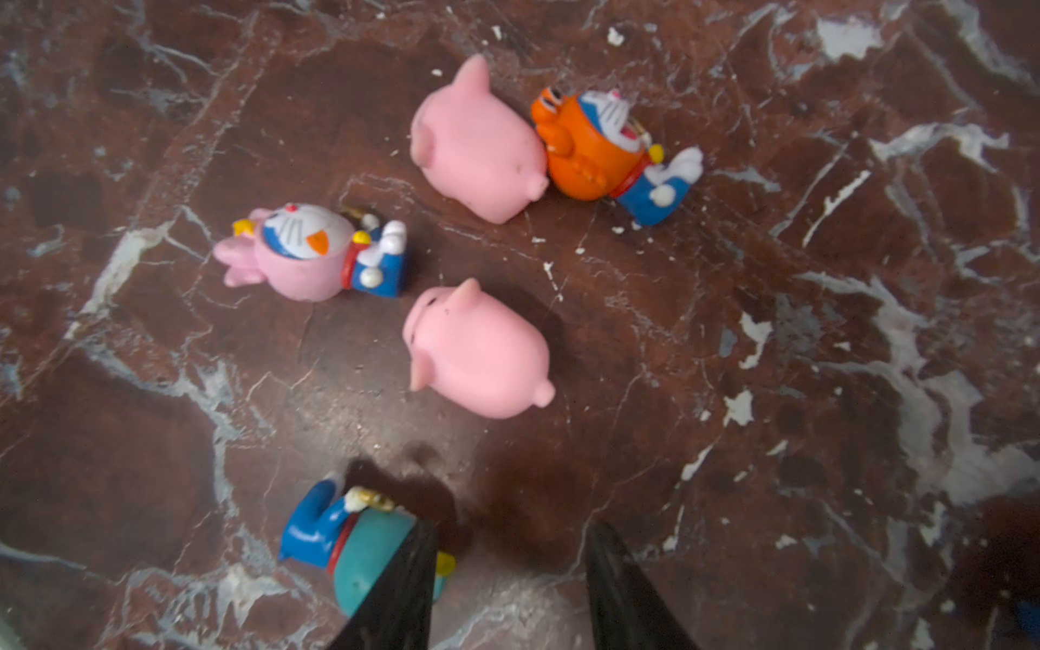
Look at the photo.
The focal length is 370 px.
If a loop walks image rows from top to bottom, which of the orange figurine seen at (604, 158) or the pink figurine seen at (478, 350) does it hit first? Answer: The orange figurine.
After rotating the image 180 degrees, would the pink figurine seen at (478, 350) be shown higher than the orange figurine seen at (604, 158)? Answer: Yes.
